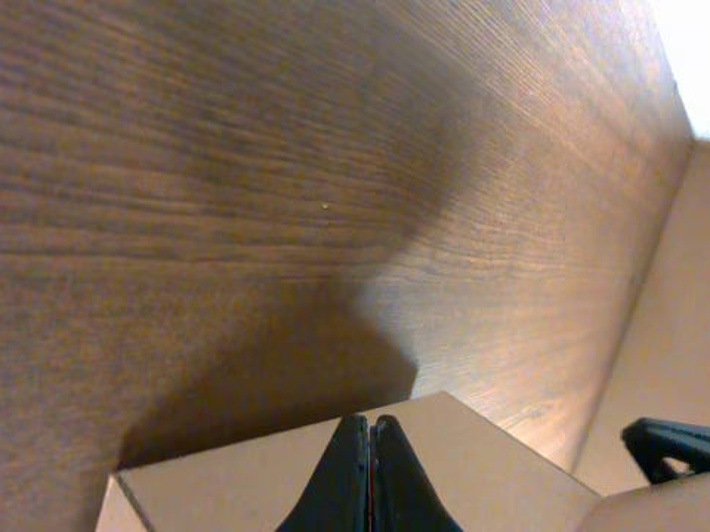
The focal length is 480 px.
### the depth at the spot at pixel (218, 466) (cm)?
16.2 centimetres.

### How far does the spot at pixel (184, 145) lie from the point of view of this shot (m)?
0.141 metres.

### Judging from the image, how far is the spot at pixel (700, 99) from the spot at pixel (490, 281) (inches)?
20.1 inches.

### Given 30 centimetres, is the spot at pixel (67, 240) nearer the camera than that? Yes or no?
Yes.

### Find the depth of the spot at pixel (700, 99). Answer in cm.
60.5 centimetres.

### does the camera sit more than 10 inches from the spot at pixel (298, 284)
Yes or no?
No.

